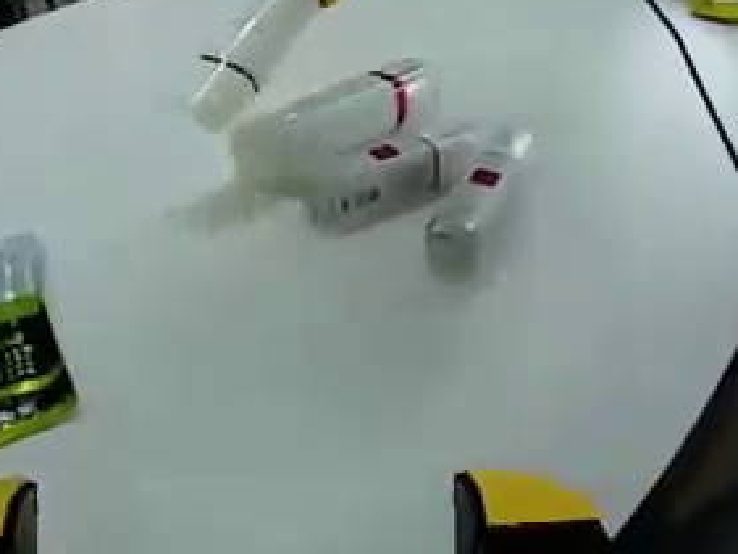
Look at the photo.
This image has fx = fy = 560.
> Estimate the camera's range to the spot at (547, 132).
A: 39.3 cm
B: 81.8 cm
A
> Camera-to-spot at (710, 127) range?
A: 88.1 cm
B: 40.6 cm
B
> Compute the depth of the spot at (256, 473) in camera coordinates.
A: 5.3 cm
B: 20.0 cm
C: 2.7 cm
D: 10.3 cm
B
